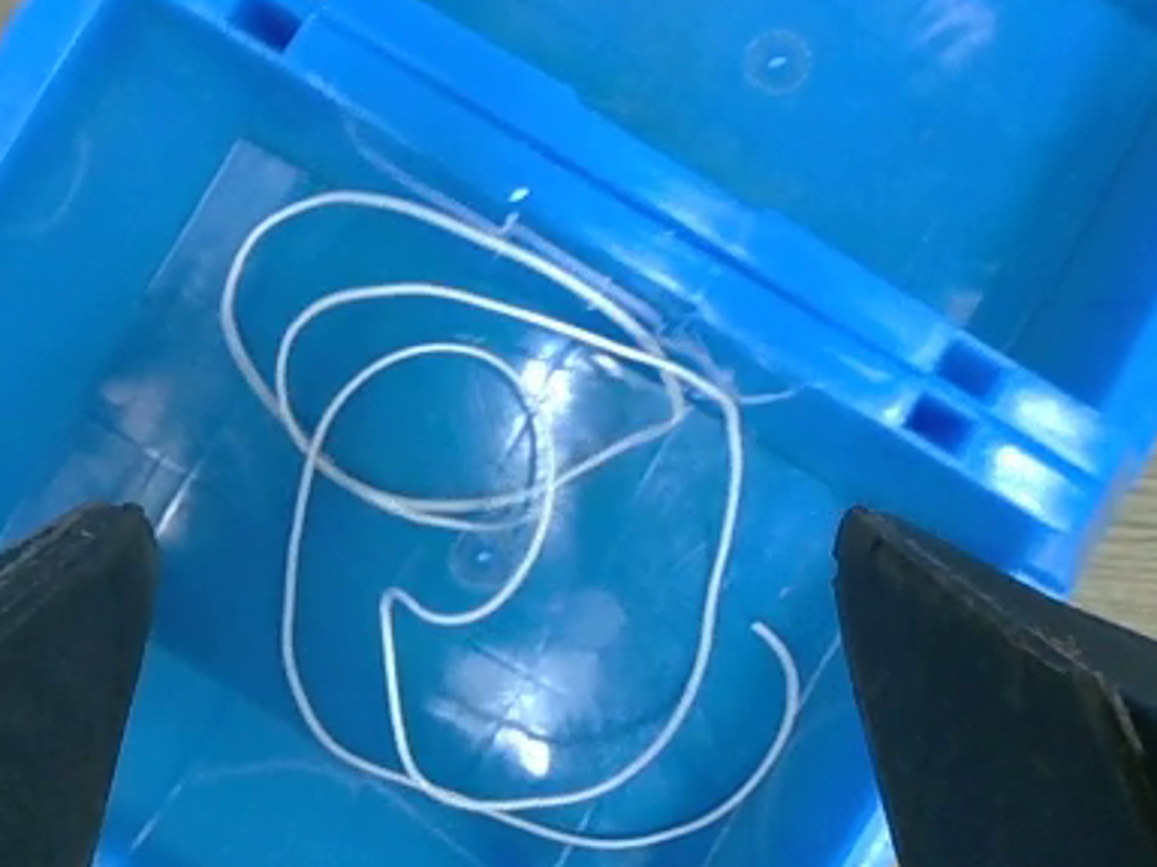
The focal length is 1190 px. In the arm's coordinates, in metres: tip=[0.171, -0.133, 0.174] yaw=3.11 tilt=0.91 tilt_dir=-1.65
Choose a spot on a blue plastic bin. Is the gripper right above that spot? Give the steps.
Blue plastic bin: at (706, 94)
Spot straight below the gripper: (456, 493)
Offset right in the image ≈ 0.065 m
Offset up in the image ≈ 0.105 m
Image right, in the arm's axes = (cos(yaw), sin(yaw)) = (cos(3.11), sin(3.11)) = (-1.000, 0.032)
Image up, in the arm's axes = (-sin(yaw), cos(yaw)) = (-0.032, -1.000)
Move = offset right × image right + offset up × image up = 0.065 × (-1.000, 0.032) + 0.105 × (-0.032, -1.000) = (-0.068, -0.103) m
Goal = tip + move = (0.171, -0.133) + (-0.068, -0.103) = (0.103, -0.236) m
Distance to move = √((-0.068)² + (-0.103)²) = 0.123 m
Lined up (within 0.02 m)? 0.123 ≥ 0.02, so no
